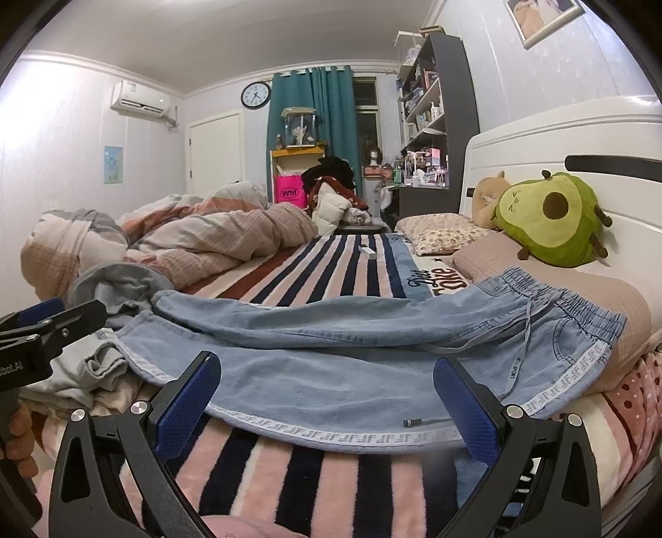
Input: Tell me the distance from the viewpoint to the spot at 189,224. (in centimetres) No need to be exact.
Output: ~74 cm
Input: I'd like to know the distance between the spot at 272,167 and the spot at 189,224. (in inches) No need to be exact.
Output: ~92 in
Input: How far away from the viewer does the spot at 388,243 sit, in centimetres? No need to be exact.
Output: ~116 cm
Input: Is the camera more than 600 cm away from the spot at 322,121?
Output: no
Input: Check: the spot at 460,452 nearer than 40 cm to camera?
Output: yes
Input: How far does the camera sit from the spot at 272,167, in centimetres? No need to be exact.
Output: ~276 cm
